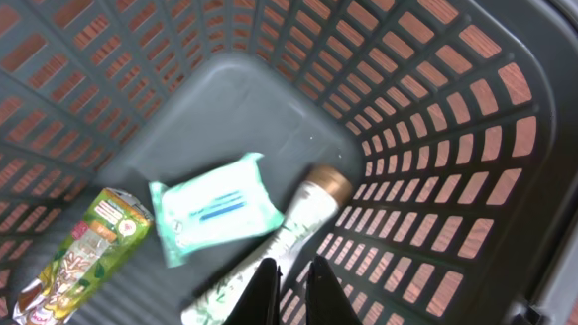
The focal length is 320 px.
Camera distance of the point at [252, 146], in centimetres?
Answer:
Depth: 38.0 centimetres.
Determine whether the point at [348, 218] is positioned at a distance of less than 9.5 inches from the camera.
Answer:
no
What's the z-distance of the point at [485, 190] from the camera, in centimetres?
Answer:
Looks like 19.8 centimetres.
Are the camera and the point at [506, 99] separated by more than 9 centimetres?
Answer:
yes
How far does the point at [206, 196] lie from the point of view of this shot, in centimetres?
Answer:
Roughly 34.0 centimetres from the viewpoint.
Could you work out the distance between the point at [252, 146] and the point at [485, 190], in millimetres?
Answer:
248 millimetres
